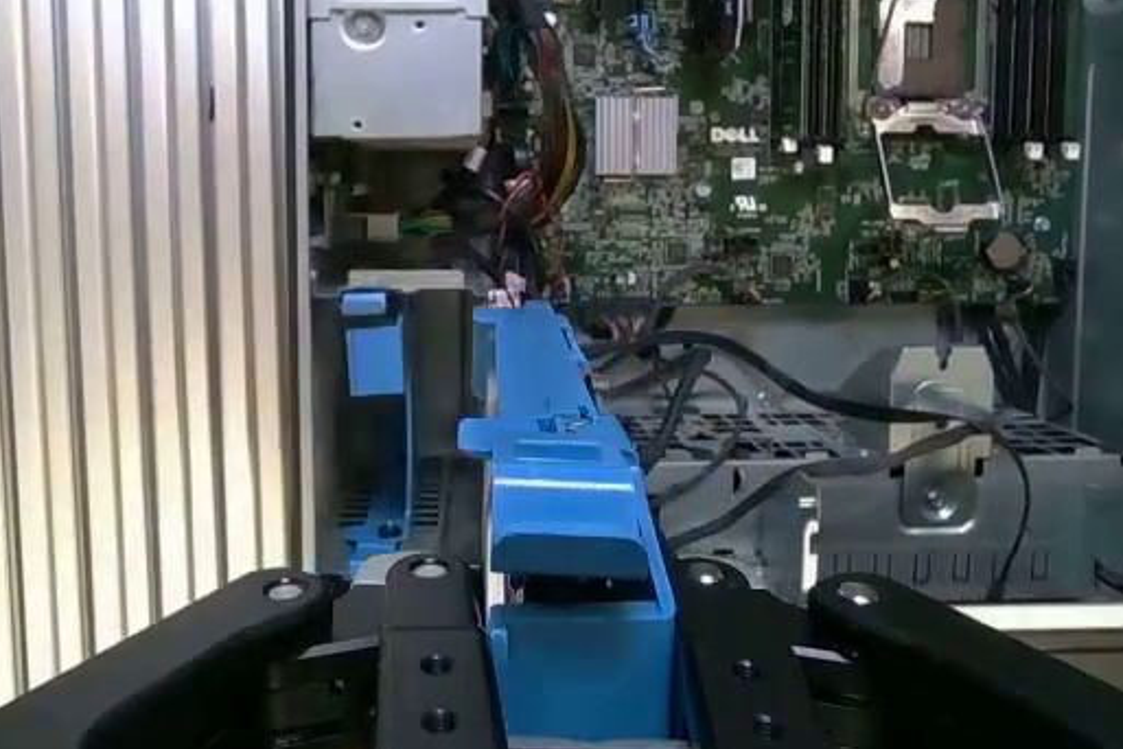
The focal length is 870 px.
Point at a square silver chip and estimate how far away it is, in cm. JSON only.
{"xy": [635, 128], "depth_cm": 47.4}
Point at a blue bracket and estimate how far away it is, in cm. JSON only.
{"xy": [572, 528], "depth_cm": 10.7}
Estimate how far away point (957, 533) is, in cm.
40.7
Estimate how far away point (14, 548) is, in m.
0.512
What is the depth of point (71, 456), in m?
0.508
